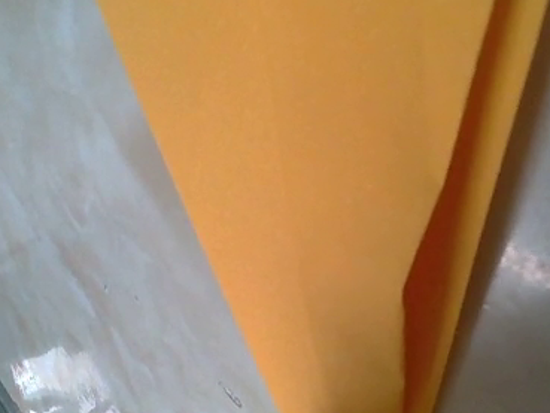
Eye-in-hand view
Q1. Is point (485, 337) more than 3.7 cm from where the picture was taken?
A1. Yep

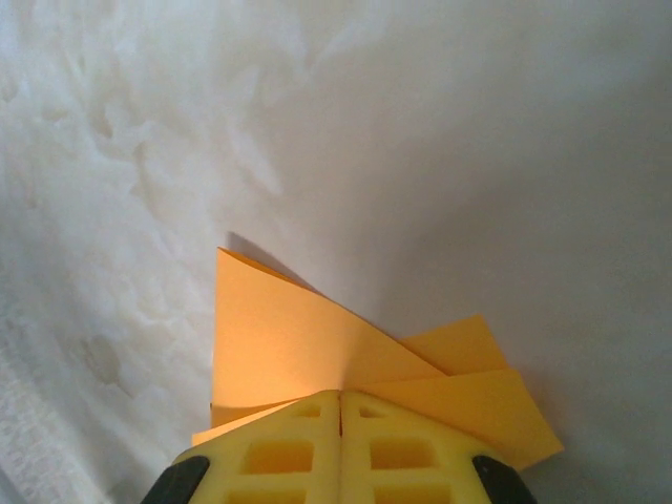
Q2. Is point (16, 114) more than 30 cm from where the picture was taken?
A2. Nope

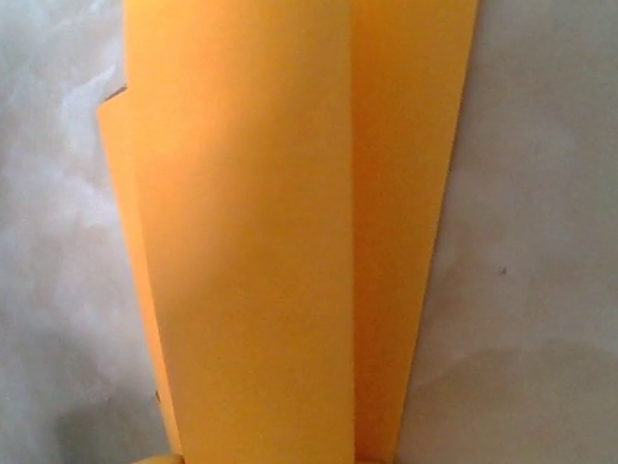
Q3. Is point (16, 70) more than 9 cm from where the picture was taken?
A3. Yep

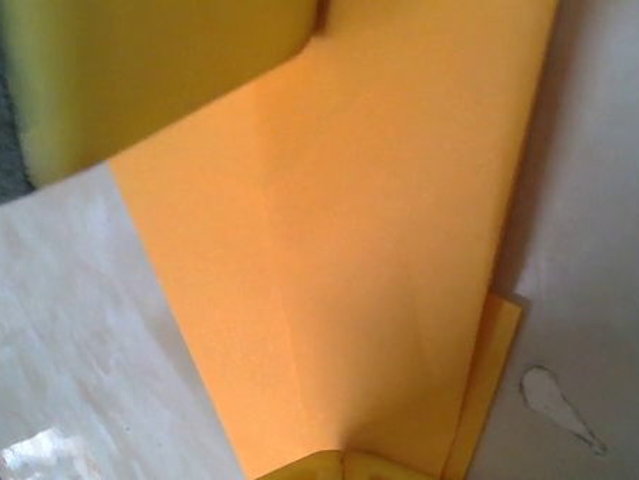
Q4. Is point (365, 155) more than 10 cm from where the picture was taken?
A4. Nope

